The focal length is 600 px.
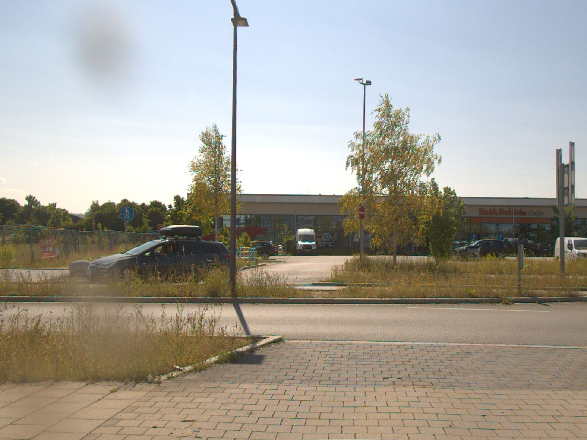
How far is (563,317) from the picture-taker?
38.6ft

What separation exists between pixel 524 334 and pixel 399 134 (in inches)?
815

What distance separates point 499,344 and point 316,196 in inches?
2396

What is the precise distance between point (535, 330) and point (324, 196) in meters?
59.5

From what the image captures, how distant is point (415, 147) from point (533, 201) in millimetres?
46296

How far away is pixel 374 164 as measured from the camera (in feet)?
93.0

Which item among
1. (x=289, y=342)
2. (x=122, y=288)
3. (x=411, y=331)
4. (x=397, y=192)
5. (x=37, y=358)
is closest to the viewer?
(x=37, y=358)

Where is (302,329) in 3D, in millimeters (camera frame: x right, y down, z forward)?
(162, 1774, 10243)

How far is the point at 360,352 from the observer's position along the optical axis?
27.2 ft

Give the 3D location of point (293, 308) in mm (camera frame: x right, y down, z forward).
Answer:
(2, 1798, 12859)

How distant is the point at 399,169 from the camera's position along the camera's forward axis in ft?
90.4

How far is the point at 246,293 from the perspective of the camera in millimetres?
14357

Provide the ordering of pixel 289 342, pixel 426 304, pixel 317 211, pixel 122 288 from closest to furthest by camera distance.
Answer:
pixel 289 342, pixel 426 304, pixel 122 288, pixel 317 211

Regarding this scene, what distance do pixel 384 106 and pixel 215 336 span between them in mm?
22860

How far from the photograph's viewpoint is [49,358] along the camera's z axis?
6.80 meters

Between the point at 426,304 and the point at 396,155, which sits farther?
the point at 396,155

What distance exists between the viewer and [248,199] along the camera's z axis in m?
69.6

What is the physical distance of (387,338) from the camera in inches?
371

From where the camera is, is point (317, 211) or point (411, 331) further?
point (317, 211)

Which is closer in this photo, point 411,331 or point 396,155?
point 411,331

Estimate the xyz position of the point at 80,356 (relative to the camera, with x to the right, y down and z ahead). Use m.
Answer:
(-2.45, 1.50, 7.06)

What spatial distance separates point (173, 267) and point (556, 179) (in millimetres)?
14335

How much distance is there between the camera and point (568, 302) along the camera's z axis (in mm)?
14039
